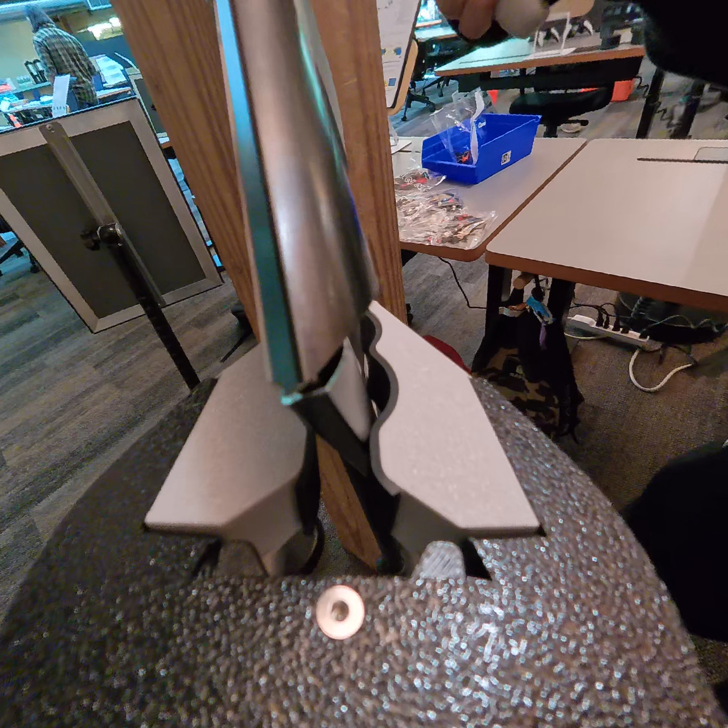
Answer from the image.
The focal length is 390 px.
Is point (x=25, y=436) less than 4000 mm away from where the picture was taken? Yes.
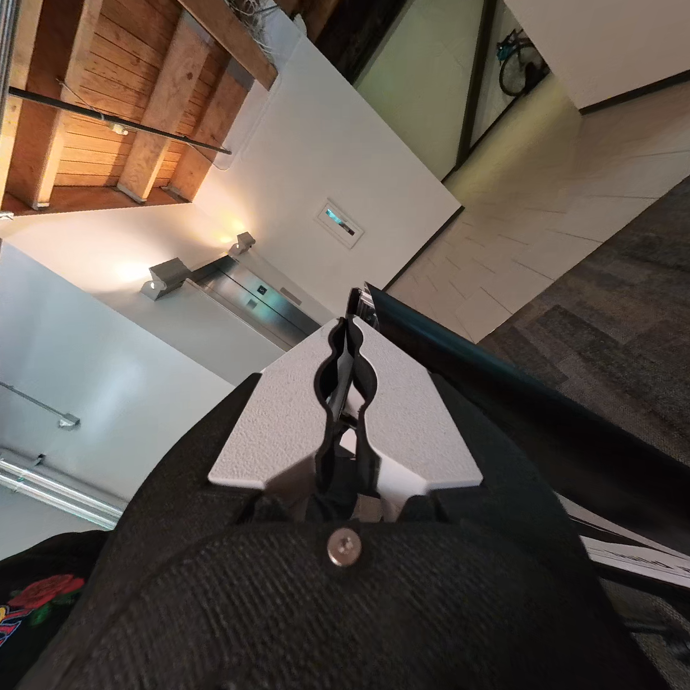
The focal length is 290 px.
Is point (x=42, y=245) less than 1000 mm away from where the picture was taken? No.
